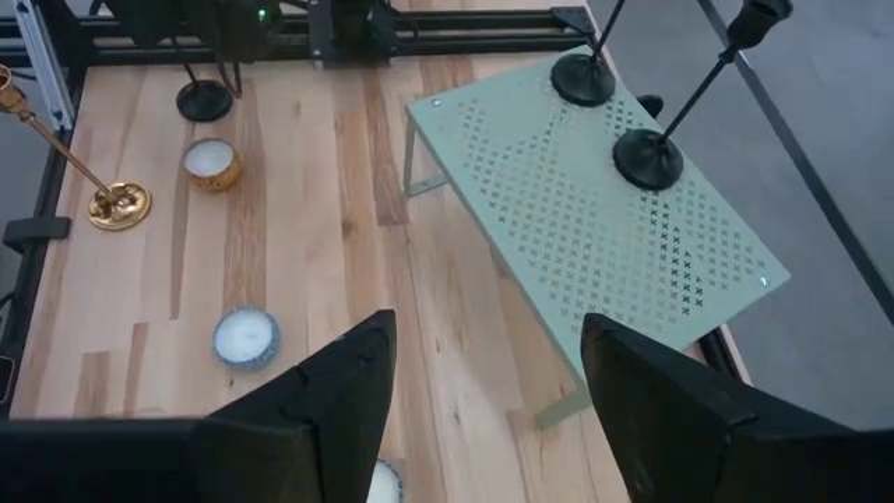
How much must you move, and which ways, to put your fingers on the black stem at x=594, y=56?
Head 5.4 inches to the right, 3.2 inches up and 15.7 inches forward.

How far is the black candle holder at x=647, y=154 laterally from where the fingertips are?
Close to 7.1 inches to the right.

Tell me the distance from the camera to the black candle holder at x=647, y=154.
17.0 inches from the camera.

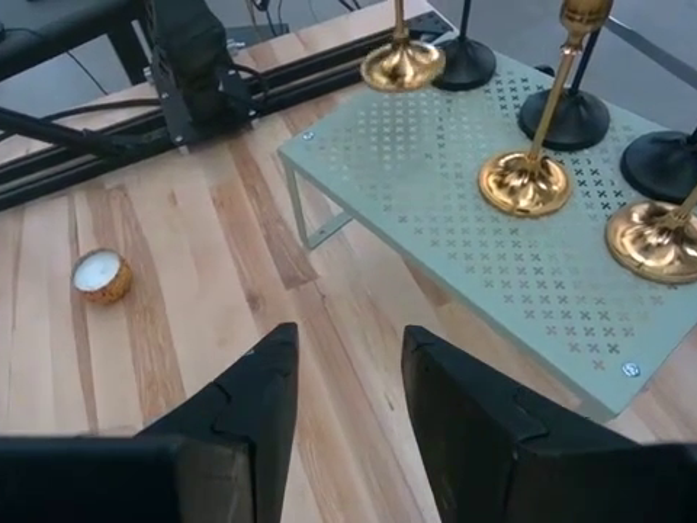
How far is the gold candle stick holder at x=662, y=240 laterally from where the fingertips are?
Close to 8.8 inches to the right.

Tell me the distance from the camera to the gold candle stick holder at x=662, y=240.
12.1 inches from the camera.

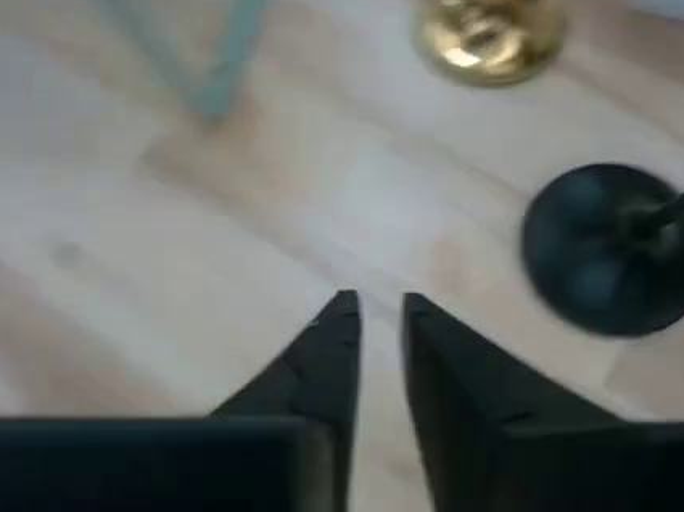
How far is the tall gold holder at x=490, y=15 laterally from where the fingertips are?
Close to 2.3 inches to the right.

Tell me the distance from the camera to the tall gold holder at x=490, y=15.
8.9 inches from the camera.

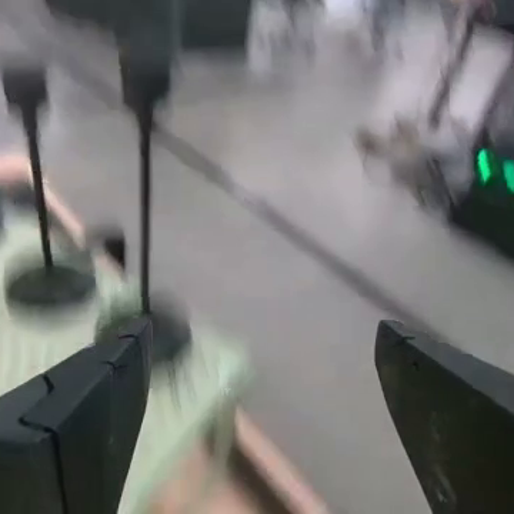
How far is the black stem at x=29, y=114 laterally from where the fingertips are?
Close to 4.8 inches to the left.

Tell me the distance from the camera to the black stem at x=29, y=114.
10.5 inches from the camera.

